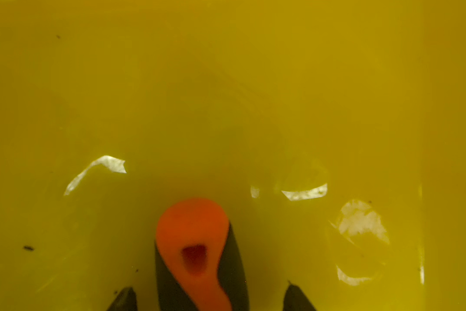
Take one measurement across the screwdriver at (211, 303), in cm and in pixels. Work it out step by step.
Real size ≈ 2.4 cm
Edge pixels: (160, 309), (248, 300)
Size in pixels = √((248 − 160)² + (309 − 300)²) = 88 px
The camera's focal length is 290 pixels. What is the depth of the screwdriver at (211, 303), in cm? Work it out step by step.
Depth = focal length × real size ÷ size in pixels = 290 × 2.4 ÷ 88 = 7.9 cm
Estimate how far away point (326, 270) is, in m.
0.108
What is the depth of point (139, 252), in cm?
9.7
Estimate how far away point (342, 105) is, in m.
0.093
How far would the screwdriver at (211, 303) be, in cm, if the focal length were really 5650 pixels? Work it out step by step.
Depth = focal length × real size ÷ size in pixels = 5650 × 2.4 ÷ 88 = 154.1 cm
